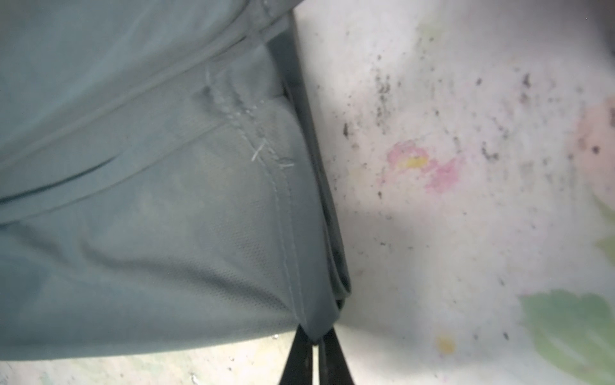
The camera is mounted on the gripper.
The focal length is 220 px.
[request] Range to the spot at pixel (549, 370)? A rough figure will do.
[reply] The depth is 8 cm.
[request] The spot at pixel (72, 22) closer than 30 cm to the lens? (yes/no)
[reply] yes
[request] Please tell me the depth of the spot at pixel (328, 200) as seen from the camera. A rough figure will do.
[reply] That's 10 cm.
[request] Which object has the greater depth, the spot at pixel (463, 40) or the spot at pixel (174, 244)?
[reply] The spot at pixel (174, 244), it's more distant.
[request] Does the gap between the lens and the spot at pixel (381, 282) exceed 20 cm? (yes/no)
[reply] no
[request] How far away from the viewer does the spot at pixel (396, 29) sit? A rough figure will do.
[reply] 8 cm from the camera.
